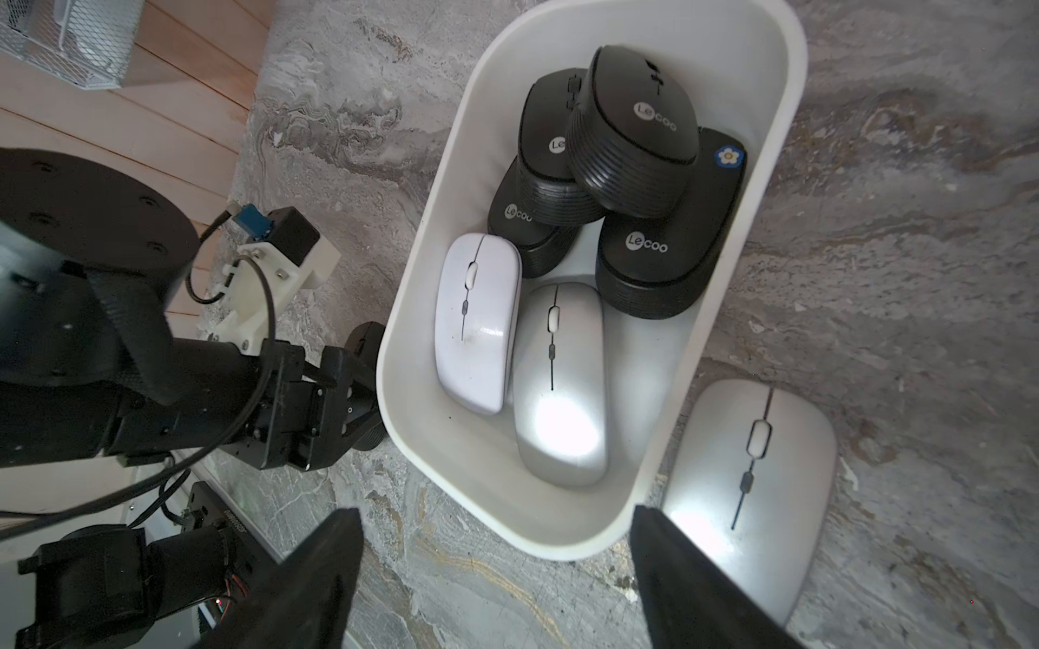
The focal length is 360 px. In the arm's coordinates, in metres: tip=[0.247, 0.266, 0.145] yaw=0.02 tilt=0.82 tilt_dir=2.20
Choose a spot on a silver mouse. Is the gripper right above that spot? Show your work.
Silver mouse: pixel (557, 355)
Going straight down, the gripper lands at: (621, 455)
Gap right in the image ≈ -0.027 m
Gap up in the image ≈ 0.053 m
Image right, in the arm's axes = (cos(yaw), sin(yaw)) = (cos(0.02), sin(0.02)) = (1.000, 0.020)
Image up, in the arm's axes = (-sin(yaw), cos(yaw)) = (-0.020, 1.000)
Move = gap right × image right + gap up × image up = -0.027 × (1.000, 0.020) + 0.053 × (-0.020, 1.000) = (-0.028, 0.052) m
Target = tip + move = (0.247, 0.266) + (-0.028, 0.052) = (0.219, 0.318) m
Length of the move = √((-0.028)² + 0.052²) = 0.059 m
Lined up (within 0.02 m)? 0.059 ≥ 0.02, so no
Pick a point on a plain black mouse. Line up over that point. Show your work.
Plain black mouse: pixel (550, 190)
Going straight down, the gripper lands at: (621, 455)
Gap right in the image ≈ -0.017 m
Gap up in the image ≈ 0.129 m
Image right, in the arm's axes = (cos(yaw), sin(yaw)) = (cos(0.02), sin(0.02)) = (1.000, 0.020)
Image up, in the arm's axes = (-sin(yaw), cos(yaw)) = (-0.020, 1.000)
Move = gap right × image right + gap up × image up = -0.017 × (1.000, 0.020) + 0.129 × (-0.020, 1.000) = (-0.020, 0.129) m
Target = tip + move = (0.247, 0.266) + (-0.020, 0.129) = (0.227, 0.395) m
Length of the move = √((-0.020)² + 0.129²) = 0.131 m
Lined up before the move (within 0.02 m)? 0.131 ≥ 0.02, so no
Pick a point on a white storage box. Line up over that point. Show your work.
White storage box: pixel (730, 48)
Going straight down, the gripper lands at: (621, 455)
Gap right in the image ≈ 0.067 m
Gap up in the image ≈ 0.173 m
Image right, in the arm's axes = (cos(yaw), sin(yaw)) = (cos(0.02), sin(0.02)) = (1.000, 0.020)
Image up, in the arm's axes = (-sin(yaw), cos(yaw)) = (-0.020, 1.000)
Move = gap right × image right + gap up × image up = 0.067 × (1.000, 0.020) + 0.173 × (-0.020, 1.000) = (0.064, 0.174) m
Target = tip + move = (0.247, 0.266) + (0.064, 0.174) = (0.311, 0.440) m
Length of the move = √(0.064² + 0.174²) = 0.185 m
Lined up before the move (within 0.02 m)? 0.185 ≥ 0.02, so no
